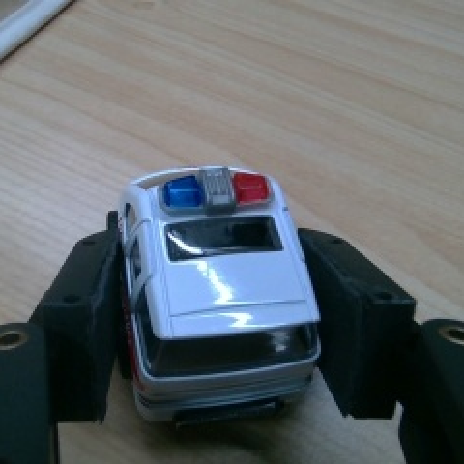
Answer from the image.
From the image, the width of the small white toy police car is estimated at 3.3 cm.
The estimate for the length of the small white toy police car is 4.8 cm.
The distance from the camera to the small white toy police car is 7.0 cm.
